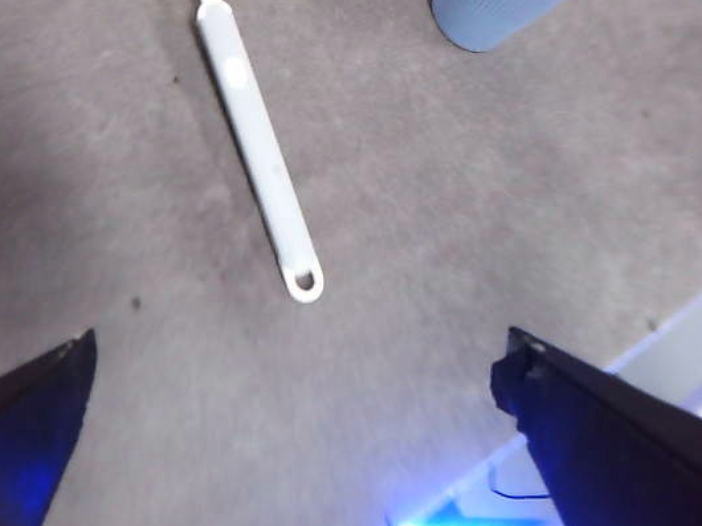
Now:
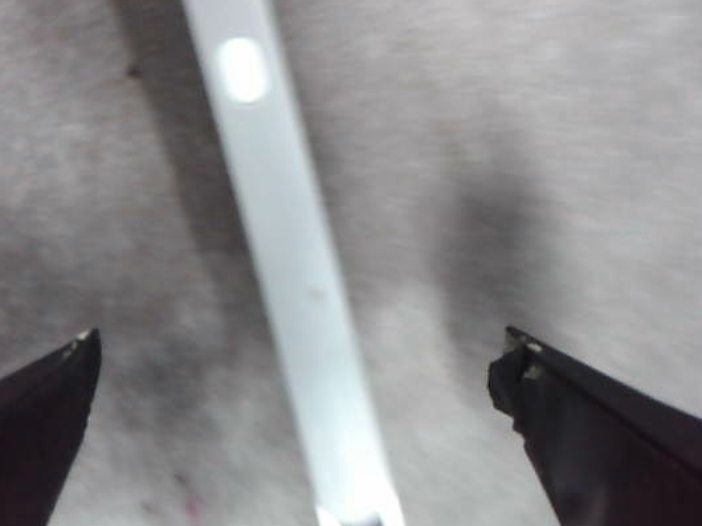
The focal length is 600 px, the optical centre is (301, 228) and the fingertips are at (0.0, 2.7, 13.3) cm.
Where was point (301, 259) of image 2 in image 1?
[268, 152]
